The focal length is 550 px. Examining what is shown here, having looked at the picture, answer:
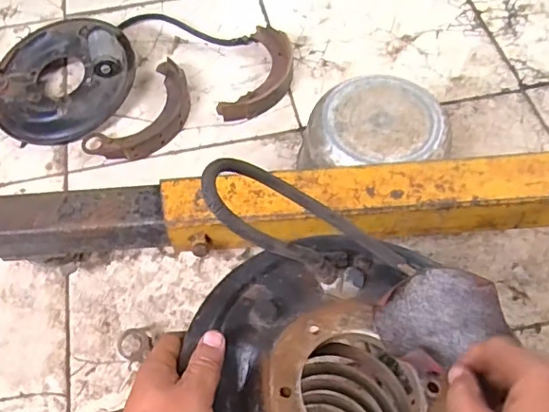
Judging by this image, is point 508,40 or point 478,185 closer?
point 478,185

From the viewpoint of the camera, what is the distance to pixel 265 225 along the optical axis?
2.162 feet

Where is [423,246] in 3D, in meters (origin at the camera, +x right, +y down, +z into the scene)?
(0.220, 0.060, 0.817)

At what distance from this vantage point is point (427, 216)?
0.668m

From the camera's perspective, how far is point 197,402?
358 millimetres

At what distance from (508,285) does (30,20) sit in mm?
1006

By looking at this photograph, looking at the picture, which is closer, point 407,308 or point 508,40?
point 407,308

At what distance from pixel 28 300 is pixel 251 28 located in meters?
0.638

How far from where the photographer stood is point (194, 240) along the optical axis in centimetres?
67.1

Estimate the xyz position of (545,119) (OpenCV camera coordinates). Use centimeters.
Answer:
(45.1, -14.4, 92.8)

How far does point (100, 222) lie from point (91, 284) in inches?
6.81

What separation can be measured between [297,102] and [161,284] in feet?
1.314

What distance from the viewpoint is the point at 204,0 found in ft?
3.632

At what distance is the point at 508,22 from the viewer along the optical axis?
1039mm

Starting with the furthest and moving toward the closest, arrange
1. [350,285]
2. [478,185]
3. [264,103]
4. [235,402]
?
[264,103] > [478,185] > [350,285] > [235,402]

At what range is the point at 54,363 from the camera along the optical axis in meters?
0.735

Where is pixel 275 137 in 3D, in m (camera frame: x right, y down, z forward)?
(0.001, -0.117, 0.926)

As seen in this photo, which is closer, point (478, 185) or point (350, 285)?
point (350, 285)

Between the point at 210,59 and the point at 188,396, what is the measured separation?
2.585 feet

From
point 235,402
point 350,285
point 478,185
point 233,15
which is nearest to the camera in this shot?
point 235,402

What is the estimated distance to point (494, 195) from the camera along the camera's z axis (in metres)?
0.662

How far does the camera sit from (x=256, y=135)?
0.927m

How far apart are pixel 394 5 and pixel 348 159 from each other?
0.490m
